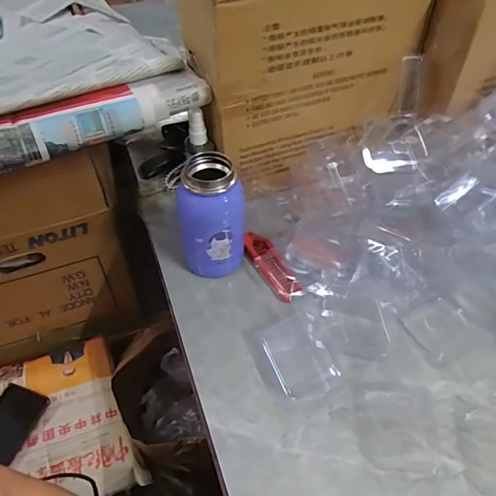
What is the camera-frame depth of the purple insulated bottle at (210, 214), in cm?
49.5
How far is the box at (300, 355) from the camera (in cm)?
44.0
